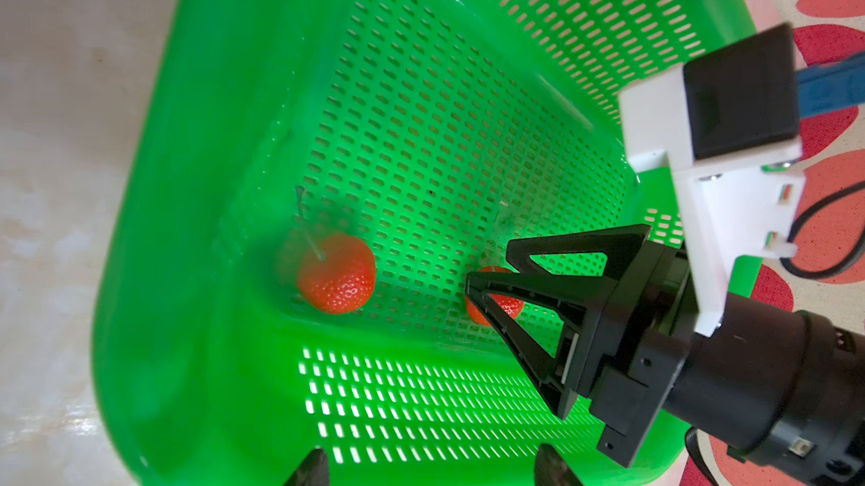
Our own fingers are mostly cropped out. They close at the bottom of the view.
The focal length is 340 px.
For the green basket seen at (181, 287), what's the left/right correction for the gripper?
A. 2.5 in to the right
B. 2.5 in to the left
B. 2.5 in to the left
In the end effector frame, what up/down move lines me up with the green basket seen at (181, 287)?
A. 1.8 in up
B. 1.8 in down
A. 1.8 in up
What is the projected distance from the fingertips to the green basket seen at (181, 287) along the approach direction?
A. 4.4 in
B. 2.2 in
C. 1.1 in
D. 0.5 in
D. 0.5 in
